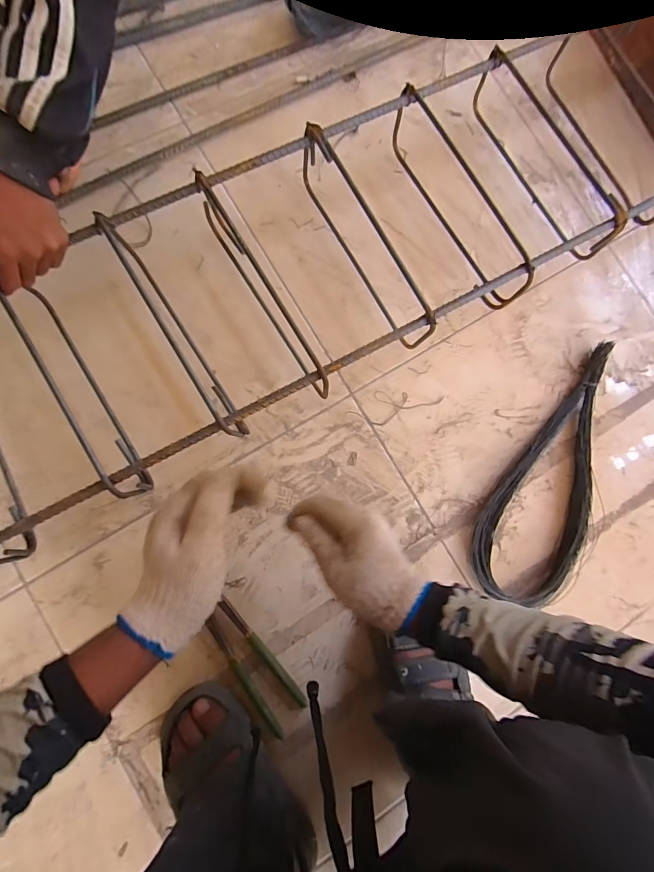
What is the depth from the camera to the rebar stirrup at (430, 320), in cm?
52.1
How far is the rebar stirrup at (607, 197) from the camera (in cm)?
56.1
